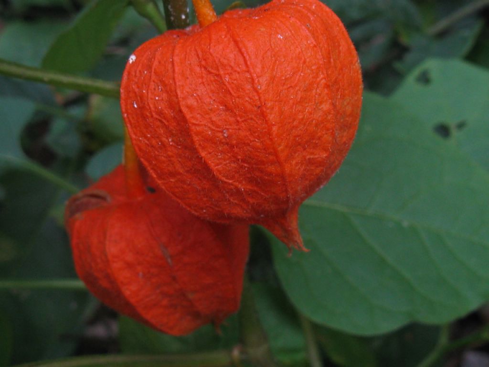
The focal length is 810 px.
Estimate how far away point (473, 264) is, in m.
0.224
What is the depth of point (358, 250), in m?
0.230
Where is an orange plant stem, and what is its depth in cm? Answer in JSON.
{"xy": [132, 169], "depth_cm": 18.4}
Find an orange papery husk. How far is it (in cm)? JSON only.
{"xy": [156, 255], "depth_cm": 17.3}
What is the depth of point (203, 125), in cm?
15.0
